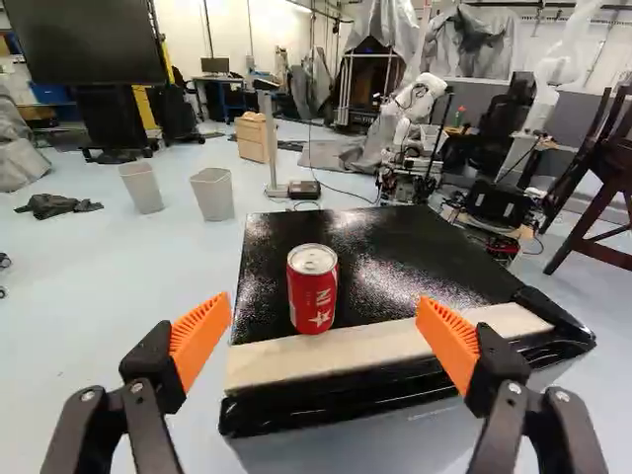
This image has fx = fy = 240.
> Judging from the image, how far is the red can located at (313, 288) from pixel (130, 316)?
~1.44 meters
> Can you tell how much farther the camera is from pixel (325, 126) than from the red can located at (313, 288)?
~5.79 meters
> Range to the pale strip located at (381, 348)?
~0.29 meters
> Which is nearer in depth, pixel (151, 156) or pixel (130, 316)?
pixel (130, 316)
